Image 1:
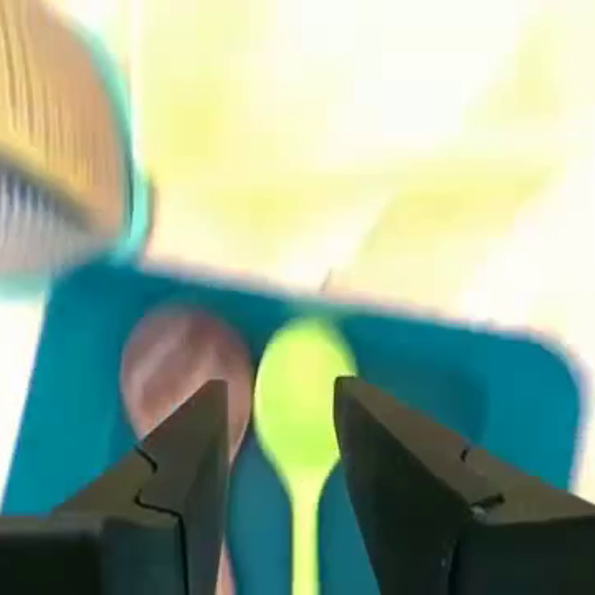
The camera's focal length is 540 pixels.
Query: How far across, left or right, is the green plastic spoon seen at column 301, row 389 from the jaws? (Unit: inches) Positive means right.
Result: +0.8
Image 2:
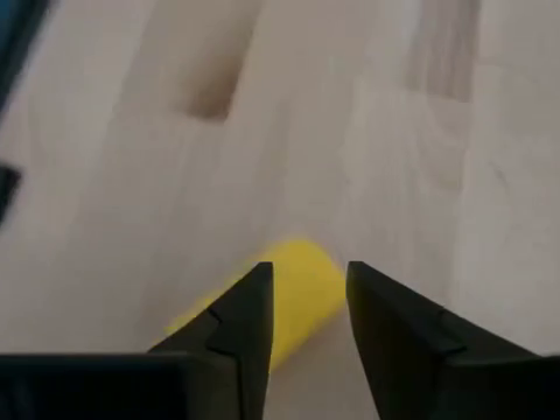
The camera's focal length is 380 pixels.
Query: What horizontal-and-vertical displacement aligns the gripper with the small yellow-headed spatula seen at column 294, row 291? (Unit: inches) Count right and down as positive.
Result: [-0.1, +0.6]
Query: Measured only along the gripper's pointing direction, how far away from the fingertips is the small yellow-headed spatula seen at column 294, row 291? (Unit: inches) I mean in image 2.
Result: 0.6
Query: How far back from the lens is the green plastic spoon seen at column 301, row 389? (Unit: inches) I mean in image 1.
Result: 8.9
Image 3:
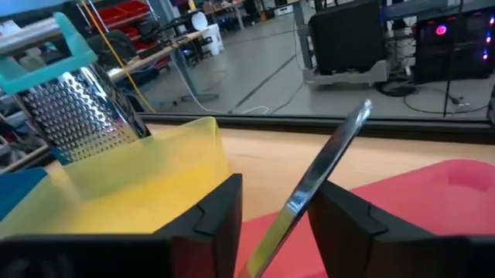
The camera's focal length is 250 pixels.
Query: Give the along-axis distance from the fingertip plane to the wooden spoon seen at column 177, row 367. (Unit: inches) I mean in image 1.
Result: 4.5
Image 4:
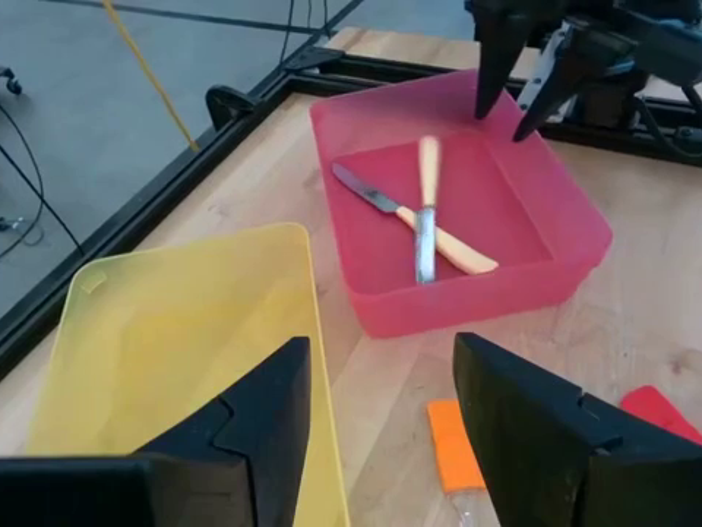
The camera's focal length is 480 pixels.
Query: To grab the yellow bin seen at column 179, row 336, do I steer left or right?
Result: left
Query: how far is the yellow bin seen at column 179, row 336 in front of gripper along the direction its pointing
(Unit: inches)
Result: 10.1
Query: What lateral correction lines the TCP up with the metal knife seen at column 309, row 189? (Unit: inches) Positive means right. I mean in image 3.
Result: +0.4
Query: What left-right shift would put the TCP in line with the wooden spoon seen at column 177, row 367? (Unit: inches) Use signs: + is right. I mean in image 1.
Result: -1.3
